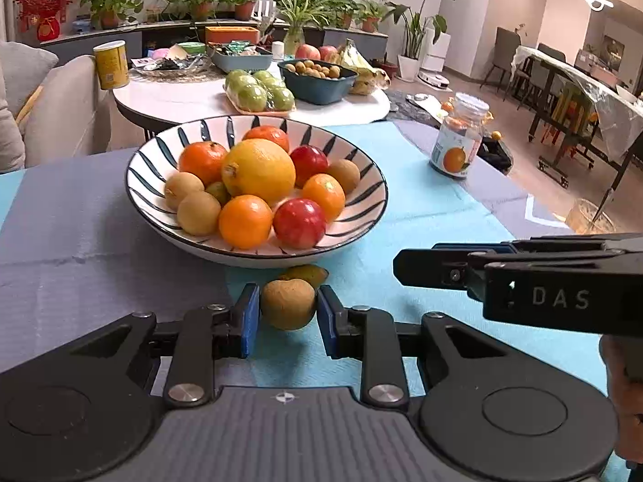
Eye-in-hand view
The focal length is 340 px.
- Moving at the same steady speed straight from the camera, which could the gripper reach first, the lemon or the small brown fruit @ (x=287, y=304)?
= the small brown fruit
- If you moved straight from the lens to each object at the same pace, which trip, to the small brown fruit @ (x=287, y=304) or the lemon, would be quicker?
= the small brown fruit
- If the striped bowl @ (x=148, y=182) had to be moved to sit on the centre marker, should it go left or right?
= right
